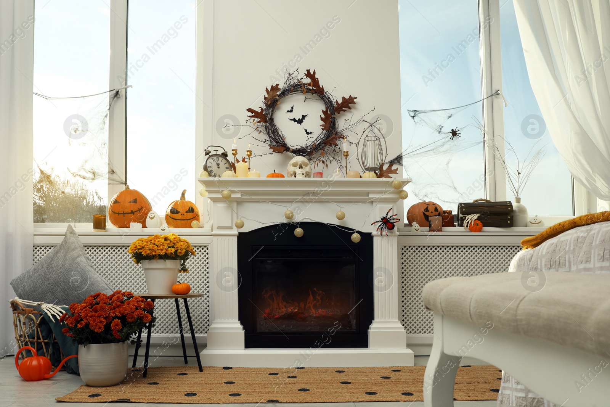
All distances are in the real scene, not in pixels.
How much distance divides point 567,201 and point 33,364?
3813 millimetres

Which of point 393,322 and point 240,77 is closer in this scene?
point 393,322

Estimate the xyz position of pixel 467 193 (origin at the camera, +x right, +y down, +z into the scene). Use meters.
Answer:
(1.29, -0.08, 3.56)

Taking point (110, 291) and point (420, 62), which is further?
point (420, 62)

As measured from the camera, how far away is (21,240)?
2994mm

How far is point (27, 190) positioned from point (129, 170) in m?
0.71

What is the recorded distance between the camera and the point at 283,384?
7.66ft

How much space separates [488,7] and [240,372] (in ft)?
11.1

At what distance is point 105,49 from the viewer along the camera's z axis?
354cm

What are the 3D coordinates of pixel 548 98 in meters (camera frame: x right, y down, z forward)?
(1.74, -0.75, 3.21)

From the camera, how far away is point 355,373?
2.56 m

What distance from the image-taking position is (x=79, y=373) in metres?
2.44

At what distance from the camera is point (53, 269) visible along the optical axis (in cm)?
265

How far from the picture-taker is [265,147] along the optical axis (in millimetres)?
3346

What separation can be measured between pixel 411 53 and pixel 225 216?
205cm

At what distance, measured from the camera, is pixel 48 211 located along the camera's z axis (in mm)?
3357

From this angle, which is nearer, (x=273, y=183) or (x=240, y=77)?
(x=273, y=183)

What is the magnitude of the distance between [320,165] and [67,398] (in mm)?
2121

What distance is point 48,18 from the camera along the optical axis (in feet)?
11.4

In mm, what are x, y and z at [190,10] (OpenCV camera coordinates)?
(-913, -1535, 3576)

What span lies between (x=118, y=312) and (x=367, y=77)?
2350mm
